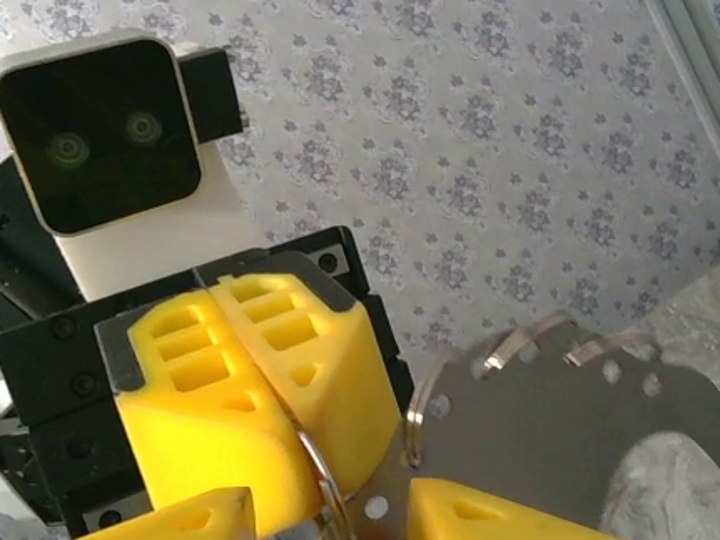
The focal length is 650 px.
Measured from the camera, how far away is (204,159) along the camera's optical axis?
17.2 centimetres

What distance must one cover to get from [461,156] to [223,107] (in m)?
0.59

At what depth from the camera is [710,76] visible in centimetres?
73.7

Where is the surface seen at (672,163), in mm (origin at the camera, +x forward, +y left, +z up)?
(779, -365, 125)

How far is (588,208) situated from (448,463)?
72.1cm

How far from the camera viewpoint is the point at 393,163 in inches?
28.39

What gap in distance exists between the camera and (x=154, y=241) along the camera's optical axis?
176 millimetres

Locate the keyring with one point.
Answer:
(326, 507)

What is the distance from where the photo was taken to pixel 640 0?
28.29 inches

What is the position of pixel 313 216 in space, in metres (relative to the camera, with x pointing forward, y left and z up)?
(0.721, 0.052, 0.059)

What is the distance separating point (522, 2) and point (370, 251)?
1.023 ft

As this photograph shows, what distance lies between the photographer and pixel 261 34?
0.66 metres

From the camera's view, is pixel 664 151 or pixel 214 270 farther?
pixel 664 151

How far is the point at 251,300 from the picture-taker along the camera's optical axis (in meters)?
0.14

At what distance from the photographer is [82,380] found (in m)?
0.16

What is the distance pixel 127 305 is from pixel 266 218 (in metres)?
0.55

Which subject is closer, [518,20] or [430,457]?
[430,457]

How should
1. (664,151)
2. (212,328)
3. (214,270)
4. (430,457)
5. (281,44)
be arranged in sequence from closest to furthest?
(430,457)
(212,328)
(214,270)
(281,44)
(664,151)
